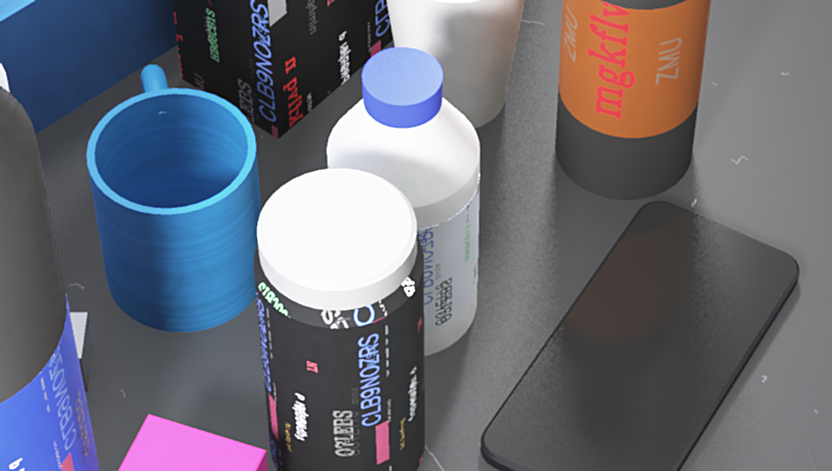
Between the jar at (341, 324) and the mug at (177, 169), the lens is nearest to the jar.
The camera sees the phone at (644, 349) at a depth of 98.3 centimeters.
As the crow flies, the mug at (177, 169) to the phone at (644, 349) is 20.9 centimeters.
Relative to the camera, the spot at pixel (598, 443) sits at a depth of 95.4 centimeters.
